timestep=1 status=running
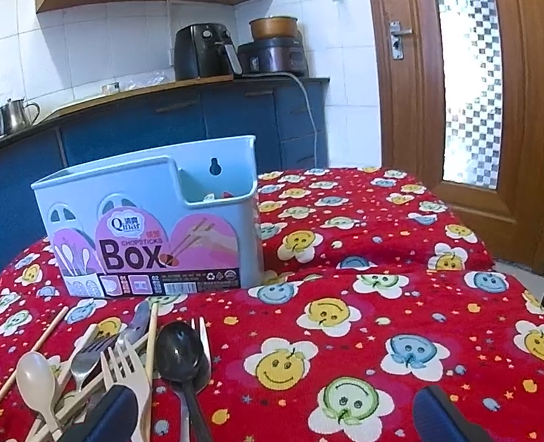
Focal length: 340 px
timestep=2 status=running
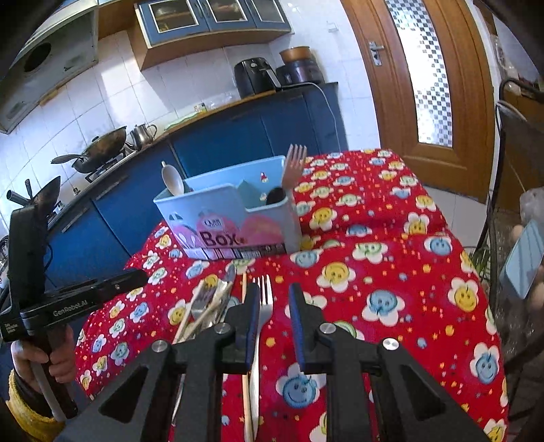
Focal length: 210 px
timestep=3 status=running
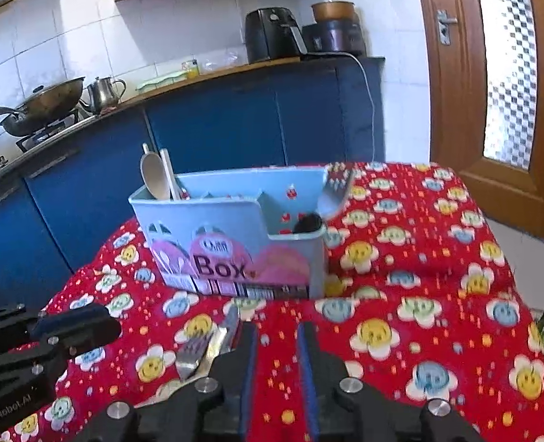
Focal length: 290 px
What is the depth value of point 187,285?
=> The camera is 0.302 m from point 187,285.
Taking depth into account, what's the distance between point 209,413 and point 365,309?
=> Close to 0.199 m.
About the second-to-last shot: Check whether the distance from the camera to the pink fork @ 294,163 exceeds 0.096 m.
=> yep
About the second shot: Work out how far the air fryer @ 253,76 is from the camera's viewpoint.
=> That's 0.994 m.
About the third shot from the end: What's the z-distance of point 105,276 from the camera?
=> I'd say 0.250 m.
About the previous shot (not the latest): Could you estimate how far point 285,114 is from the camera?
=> The depth is 1.016 m.
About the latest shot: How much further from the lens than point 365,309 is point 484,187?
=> Point 484,187 is farther by 0.949 m.
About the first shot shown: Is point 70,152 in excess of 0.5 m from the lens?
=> yep
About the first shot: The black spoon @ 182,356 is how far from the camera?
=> Its depth is about 0.167 m.
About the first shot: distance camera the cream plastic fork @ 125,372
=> 0.157 m.
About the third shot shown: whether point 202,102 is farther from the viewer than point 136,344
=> yep
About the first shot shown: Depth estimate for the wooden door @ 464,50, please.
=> It's roughly 1.101 m from the lens.
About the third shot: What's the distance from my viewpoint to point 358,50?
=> Looks like 1.271 m.
